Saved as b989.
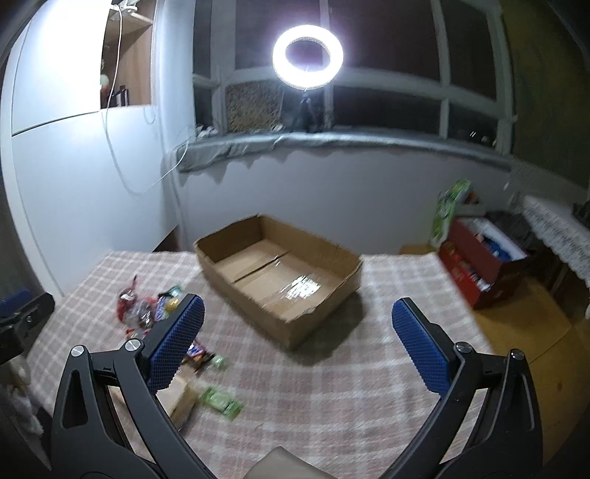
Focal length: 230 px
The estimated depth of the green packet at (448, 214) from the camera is 29.2 in.
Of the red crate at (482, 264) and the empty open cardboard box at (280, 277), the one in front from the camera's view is the empty open cardboard box.
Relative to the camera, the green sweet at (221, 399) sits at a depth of 7.6 in.
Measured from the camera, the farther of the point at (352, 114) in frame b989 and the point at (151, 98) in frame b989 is the point at (352, 114) in frame b989.
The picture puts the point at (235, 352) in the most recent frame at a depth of 10.2 in.
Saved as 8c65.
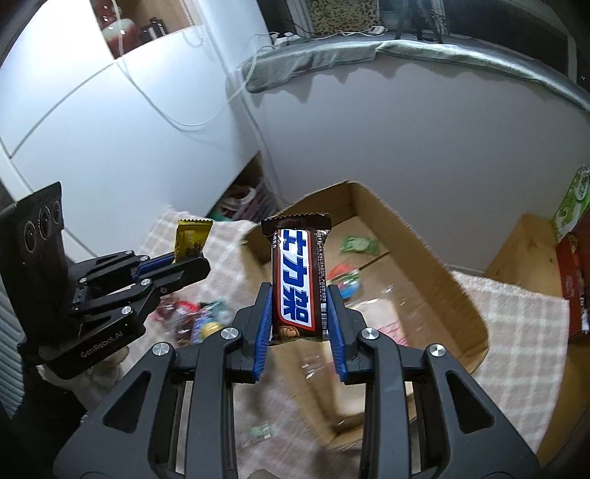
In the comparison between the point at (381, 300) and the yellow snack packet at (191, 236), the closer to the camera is the yellow snack packet at (191, 236).
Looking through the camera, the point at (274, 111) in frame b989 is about 50.1 in away.
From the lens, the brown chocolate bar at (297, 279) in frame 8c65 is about 4.4 in away.
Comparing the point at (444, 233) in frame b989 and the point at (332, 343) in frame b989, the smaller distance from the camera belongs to the point at (332, 343) in frame b989.
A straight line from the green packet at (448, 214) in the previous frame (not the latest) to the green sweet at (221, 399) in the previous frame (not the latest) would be 35.7 in long.
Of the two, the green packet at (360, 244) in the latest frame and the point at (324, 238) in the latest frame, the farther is the green packet at (360, 244) in the latest frame.
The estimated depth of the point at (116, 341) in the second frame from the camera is 3.2 in.
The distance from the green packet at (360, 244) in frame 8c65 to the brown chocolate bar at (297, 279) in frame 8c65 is 7.4 in.
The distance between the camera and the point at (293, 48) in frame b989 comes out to 26.6 in.
